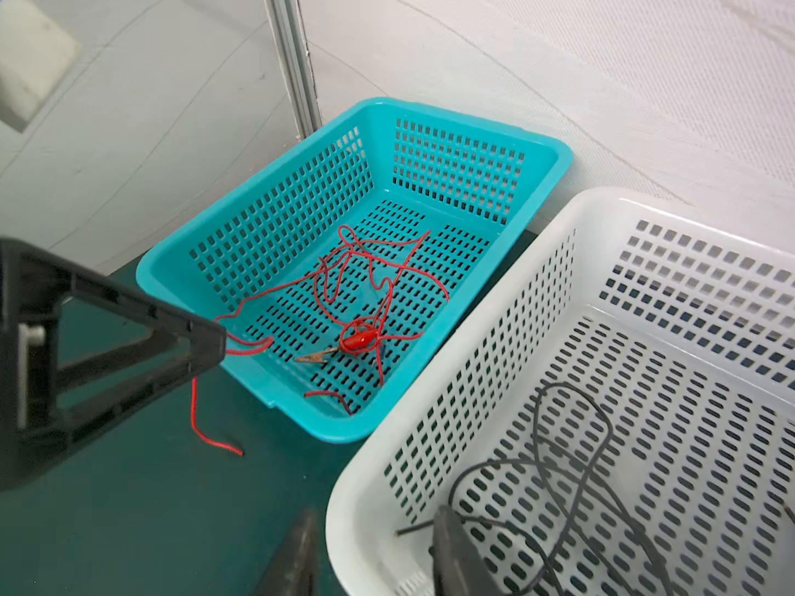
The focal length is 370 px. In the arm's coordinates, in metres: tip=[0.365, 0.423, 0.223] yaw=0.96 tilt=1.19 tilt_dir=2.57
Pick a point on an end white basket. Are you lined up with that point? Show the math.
End white basket: pixel (719, 339)
Going straight down, the gripper lands at: (391, 587)
Error right in the image ≈ 0.276 m
Error up in the image ≈ 0.162 m
Image right, in the arm's axes = (cos(yaw), sin(yaw)) = (cos(0.96), sin(0.96)) = (0.574, 0.819)
Image up, in the arm's axes = (-sin(yaw), cos(yaw)) = (-0.819, 0.574)
Move = error right · image right + error up · image up = 0.276 · (0.574, 0.819) + 0.162 · (-0.819, 0.574) = (0.026, 0.319) m
Goal = tip + move = (0.365, 0.423) + (0.026, 0.319) = (0.391, 0.742) m
Length of the move = √(0.026² + 0.319²) = 0.320 m
Lined up (within 0.02 m)? 0.320 ≥ 0.02, so no
